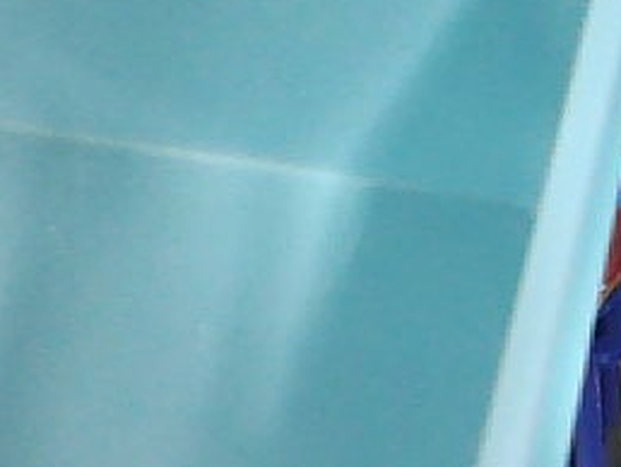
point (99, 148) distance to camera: 0.25 meters
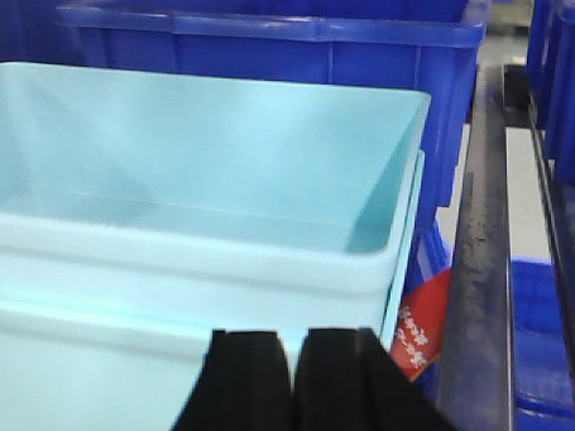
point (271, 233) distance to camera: 0.48 meters
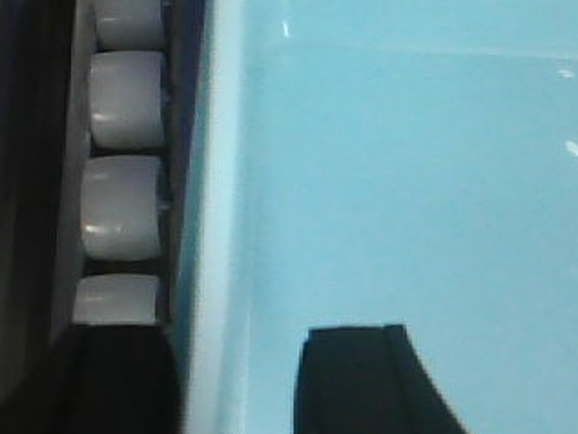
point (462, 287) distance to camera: 0.21 meters
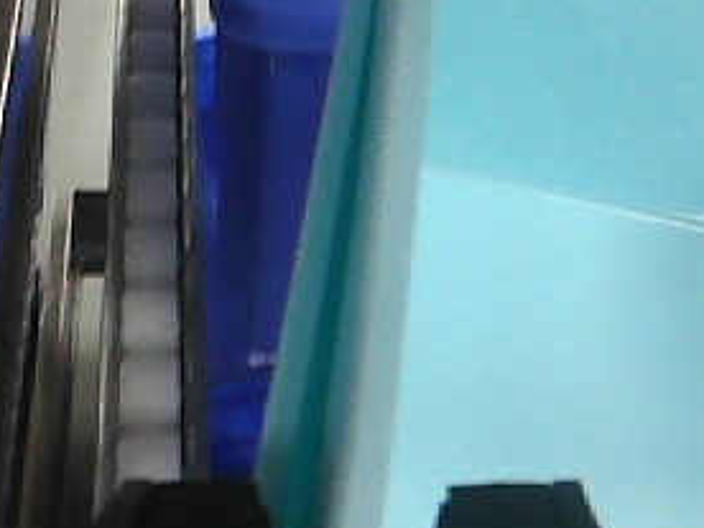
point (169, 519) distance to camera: 0.10 meters
